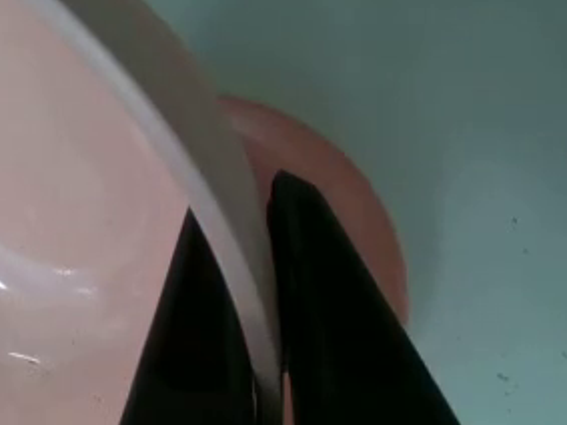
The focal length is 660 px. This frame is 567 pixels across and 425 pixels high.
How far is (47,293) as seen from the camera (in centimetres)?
15.1

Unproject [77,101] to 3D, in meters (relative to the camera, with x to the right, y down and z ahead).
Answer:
(-0.043, -0.023, 0.132)

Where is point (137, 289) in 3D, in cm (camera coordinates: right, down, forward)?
(-3.3, 1.7, 14.4)

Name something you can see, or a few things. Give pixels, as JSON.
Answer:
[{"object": "red dish", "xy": [347, 209]}]

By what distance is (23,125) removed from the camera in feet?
0.446

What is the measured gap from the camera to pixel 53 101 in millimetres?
132

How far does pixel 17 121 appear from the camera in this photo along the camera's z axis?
0.136 m

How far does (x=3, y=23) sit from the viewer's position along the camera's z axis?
0.123 m

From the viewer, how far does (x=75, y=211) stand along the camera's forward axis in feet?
0.467

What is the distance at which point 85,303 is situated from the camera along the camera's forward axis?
0.150 metres

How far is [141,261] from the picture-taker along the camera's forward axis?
0.142 metres

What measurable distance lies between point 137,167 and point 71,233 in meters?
0.025
